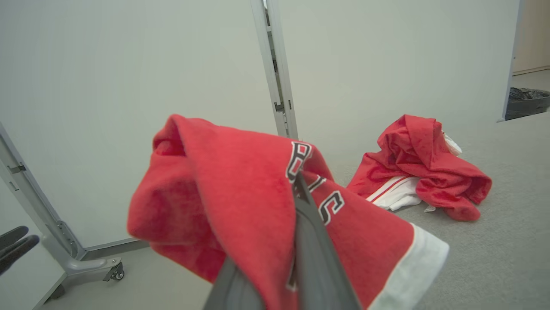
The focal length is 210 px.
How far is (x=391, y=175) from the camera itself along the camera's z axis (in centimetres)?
35.7

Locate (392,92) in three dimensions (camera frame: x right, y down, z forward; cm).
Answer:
(45.5, -24.1, 80.6)

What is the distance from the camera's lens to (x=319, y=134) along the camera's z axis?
32.84 inches

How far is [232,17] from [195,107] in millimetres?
323

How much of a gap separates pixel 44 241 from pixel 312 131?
1044 millimetres

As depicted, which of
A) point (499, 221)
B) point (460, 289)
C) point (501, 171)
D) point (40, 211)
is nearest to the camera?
point (460, 289)

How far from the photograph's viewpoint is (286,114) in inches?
31.35

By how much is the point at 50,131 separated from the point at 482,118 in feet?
5.649

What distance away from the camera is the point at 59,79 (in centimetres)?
65.8

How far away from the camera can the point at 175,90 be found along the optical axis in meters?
0.722

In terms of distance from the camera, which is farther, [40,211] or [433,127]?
[40,211]

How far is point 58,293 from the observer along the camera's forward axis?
2.470 ft

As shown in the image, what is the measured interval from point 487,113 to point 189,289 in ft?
4.555

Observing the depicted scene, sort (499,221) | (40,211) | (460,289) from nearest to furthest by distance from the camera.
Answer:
(460,289) < (499,221) < (40,211)

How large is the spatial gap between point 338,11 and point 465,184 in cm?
65.9

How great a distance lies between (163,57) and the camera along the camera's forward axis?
68.2 centimetres

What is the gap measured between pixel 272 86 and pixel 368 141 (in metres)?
0.448

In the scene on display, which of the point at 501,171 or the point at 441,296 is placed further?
the point at 501,171

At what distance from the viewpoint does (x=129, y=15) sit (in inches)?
24.75

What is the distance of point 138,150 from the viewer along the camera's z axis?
77.2 cm

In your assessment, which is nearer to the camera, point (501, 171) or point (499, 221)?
point (499, 221)

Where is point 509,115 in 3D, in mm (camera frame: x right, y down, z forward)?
(1084, -182, 916)

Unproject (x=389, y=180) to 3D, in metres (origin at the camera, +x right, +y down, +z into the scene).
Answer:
(0.199, 0.044, 0.362)
